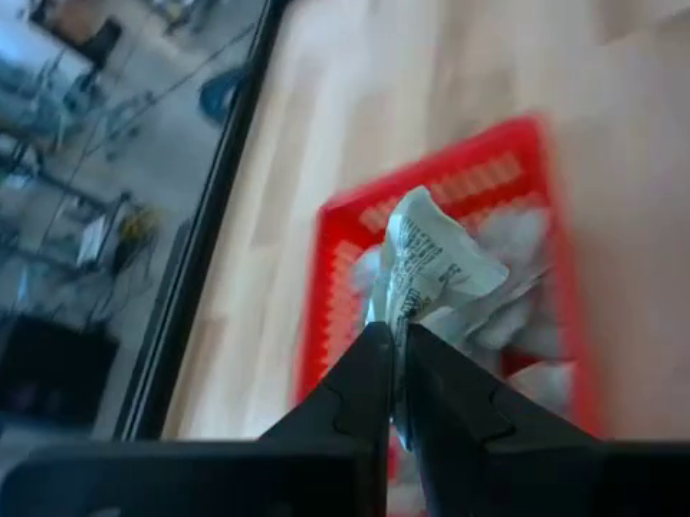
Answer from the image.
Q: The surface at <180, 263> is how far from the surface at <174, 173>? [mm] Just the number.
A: 2762
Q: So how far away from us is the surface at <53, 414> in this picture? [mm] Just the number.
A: 2212
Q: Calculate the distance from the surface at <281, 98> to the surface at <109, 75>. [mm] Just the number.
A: 4211
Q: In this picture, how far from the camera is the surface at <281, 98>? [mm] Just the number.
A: 448
